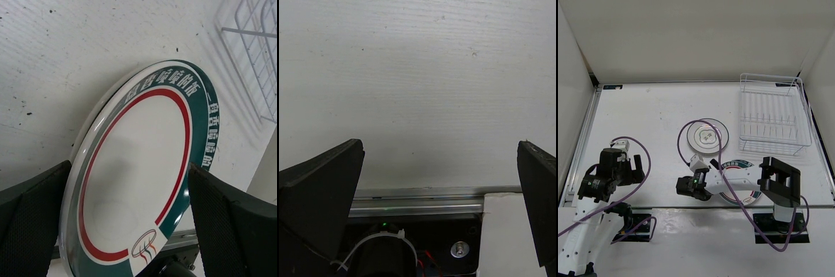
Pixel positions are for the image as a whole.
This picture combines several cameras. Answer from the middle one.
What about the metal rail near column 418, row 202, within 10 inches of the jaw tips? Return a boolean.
true

